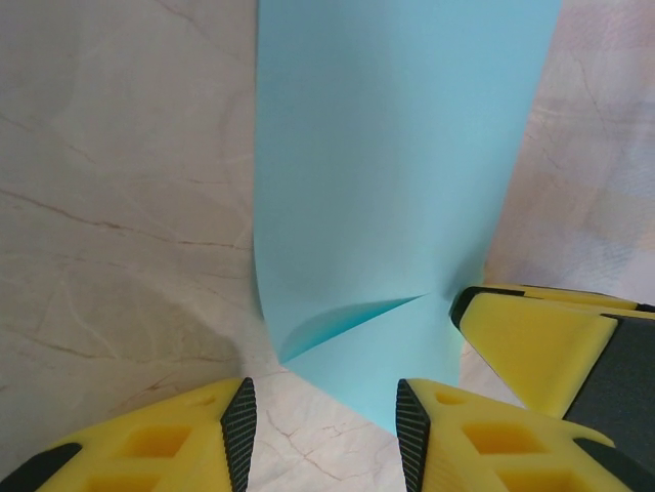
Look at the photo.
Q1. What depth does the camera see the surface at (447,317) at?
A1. 0.150 m.

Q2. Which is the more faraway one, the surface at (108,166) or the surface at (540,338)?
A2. The surface at (540,338).

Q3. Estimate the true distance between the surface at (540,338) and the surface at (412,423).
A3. 0.055 m.

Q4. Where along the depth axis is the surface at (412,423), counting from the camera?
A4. 0.079 m.

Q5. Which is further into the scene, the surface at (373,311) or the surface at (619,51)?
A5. The surface at (619,51).

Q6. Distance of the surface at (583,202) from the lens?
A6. 0.201 m.

